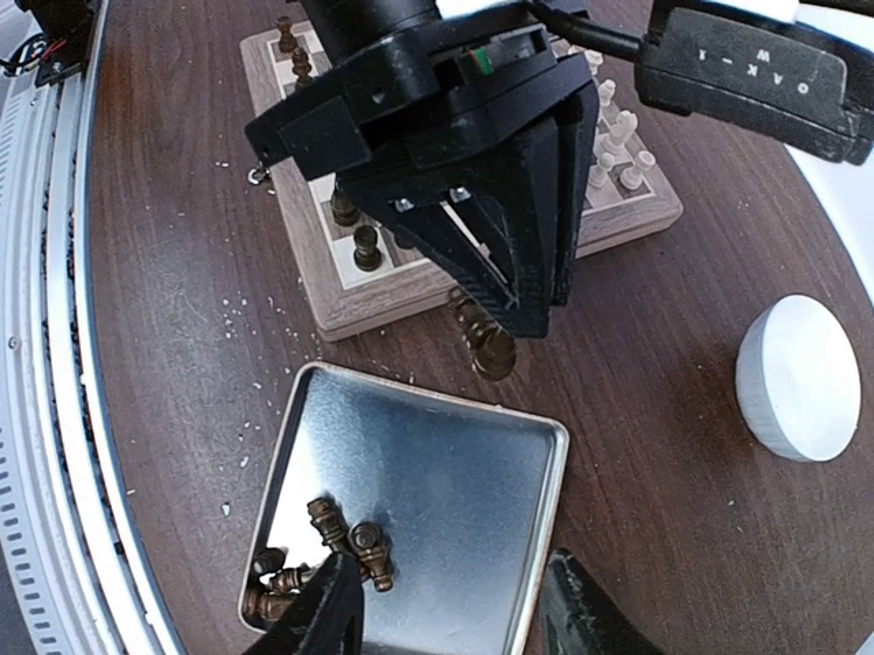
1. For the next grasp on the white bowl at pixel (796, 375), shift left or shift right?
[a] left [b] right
[b] right
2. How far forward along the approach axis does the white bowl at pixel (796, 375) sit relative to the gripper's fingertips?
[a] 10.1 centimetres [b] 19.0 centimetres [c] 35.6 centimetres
[b] 19.0 centimetres
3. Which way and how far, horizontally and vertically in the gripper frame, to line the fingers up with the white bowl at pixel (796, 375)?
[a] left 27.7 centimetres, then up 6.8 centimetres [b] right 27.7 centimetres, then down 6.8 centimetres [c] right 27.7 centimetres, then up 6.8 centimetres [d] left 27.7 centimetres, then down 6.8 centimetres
[b] right 27.7 centimetres, then down 6.8 centimetres
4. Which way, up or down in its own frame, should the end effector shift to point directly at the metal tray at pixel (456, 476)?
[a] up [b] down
[b] down
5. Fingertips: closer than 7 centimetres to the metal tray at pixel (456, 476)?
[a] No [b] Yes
[a] No
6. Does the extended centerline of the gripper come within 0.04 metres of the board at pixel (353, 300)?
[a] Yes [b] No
[b] No
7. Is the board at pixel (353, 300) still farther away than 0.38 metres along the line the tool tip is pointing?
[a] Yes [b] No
[b] No
